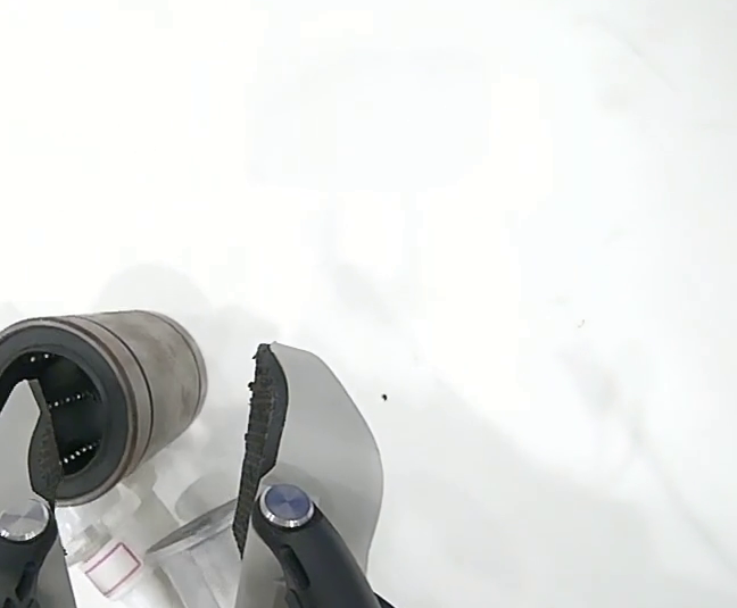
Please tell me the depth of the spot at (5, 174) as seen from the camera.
187 millimetres
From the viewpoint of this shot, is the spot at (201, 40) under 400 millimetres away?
yes
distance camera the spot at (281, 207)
187 millimetres
